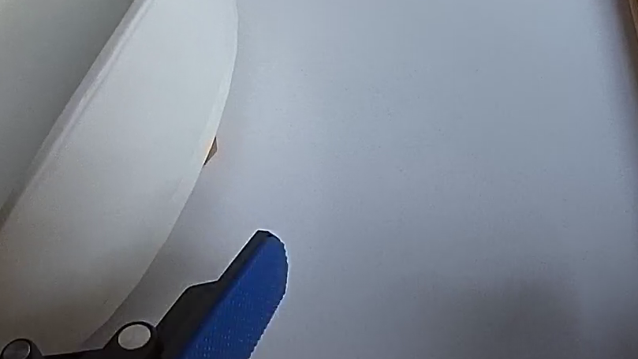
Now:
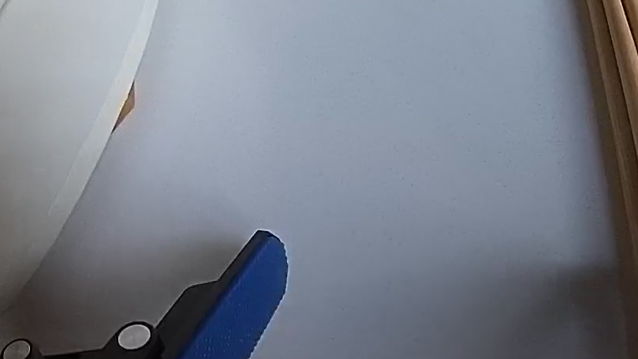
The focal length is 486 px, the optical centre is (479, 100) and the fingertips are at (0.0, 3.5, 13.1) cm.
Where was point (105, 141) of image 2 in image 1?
[192, 187]
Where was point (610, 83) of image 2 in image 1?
out of view
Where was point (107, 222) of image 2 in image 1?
[193, 265]
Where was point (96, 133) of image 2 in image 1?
[186, 180]
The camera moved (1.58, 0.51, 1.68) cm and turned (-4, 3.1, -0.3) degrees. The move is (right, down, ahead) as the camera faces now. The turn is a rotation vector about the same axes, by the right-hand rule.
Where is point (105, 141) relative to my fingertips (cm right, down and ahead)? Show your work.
Same point in image 1: (192, 187)
Lens distortion: too large to triangulate
Depth by eye ≈ 12.5 cm
Right of the camera ≈ -12.4 cm
Down from the camera ≈ 1.4 cm
Offset = (right, down, depth) - fingertips = (-12.4, 1.4, 12.5) - (0.0, 3.5, 13.1) = (-12.4, -2.1, -0.6) cm
Is that point where the fingertips would close? no
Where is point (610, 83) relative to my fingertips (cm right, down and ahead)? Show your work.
Same point in image 1: out of view, so can't triangulate
Depth by eye ≈ 15.4 cm
Right of the camera ≈ 4.3 cm
Down from the camera ≈ -0.5 cm
Offset = (right, down, depth) - fingertips = (4.3, -0.5, 15.4) - (0.0, 3.5, 13.1) = (4.3, -4.0, 2.3) cm
Is that point where the fingertips would close? no
